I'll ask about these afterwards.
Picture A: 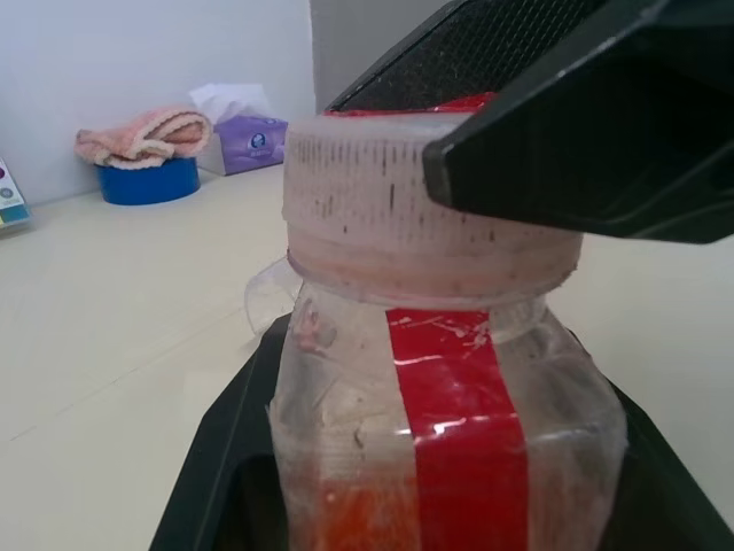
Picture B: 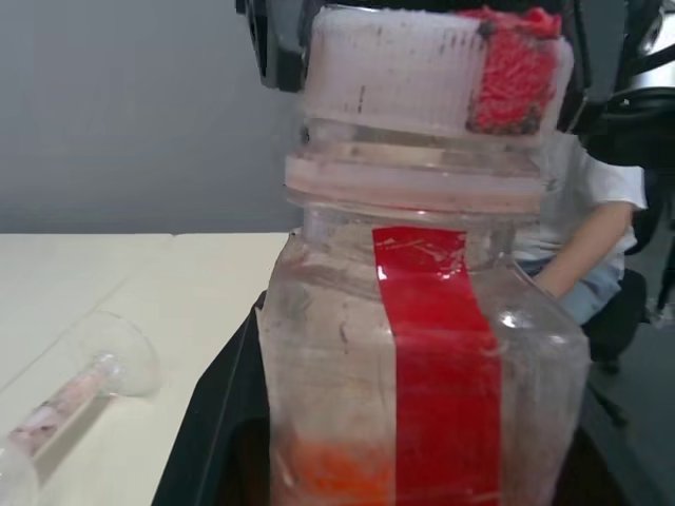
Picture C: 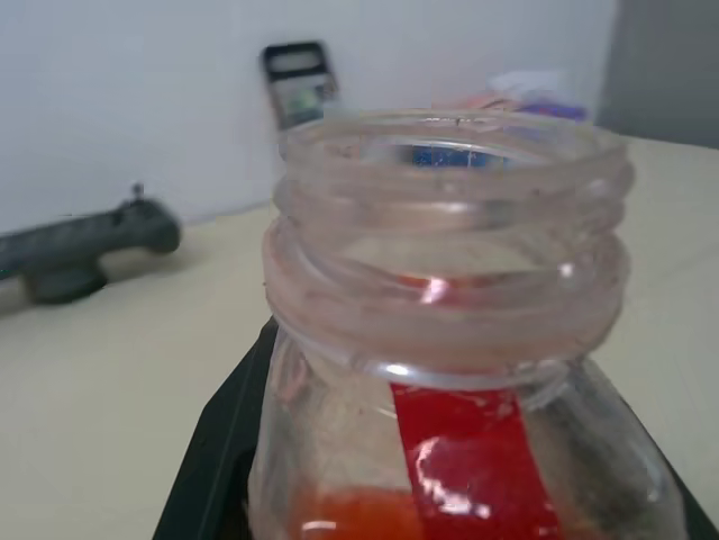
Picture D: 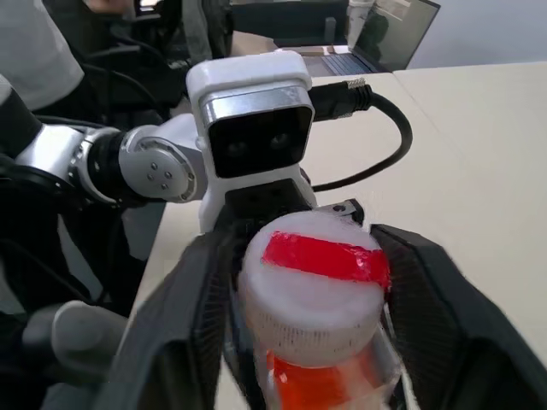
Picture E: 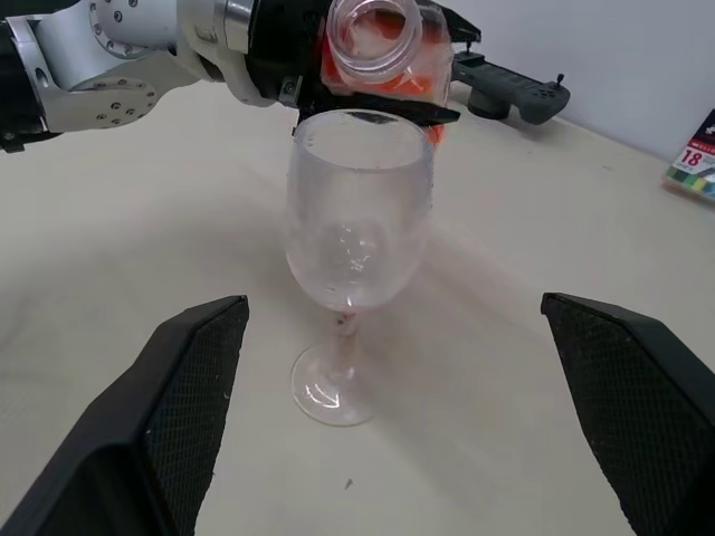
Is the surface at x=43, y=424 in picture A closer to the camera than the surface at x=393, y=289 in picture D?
No
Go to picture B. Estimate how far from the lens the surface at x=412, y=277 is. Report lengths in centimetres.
6.4
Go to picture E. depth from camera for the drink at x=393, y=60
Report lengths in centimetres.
20.6
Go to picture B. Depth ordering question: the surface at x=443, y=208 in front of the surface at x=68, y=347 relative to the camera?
Yes
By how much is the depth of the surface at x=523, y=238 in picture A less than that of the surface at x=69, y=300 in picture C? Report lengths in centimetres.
34.2
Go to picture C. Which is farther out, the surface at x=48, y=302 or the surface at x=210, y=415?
surface at x=48, y=302
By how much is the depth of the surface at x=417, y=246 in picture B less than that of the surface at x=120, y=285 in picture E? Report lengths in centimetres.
27.2
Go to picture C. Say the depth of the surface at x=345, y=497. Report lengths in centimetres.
7.2
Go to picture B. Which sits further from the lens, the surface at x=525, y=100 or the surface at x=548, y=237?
surface at x=548, y=237
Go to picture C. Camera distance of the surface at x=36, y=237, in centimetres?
40.1
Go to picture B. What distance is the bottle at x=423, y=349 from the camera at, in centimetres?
5.8
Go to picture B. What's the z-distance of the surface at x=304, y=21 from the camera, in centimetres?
6.5
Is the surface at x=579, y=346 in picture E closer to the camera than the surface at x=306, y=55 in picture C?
Yes
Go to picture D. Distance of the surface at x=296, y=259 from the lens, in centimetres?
8.6
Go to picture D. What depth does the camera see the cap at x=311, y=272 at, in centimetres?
8.5
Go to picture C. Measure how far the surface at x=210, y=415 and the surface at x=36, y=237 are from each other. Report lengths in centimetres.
42.9
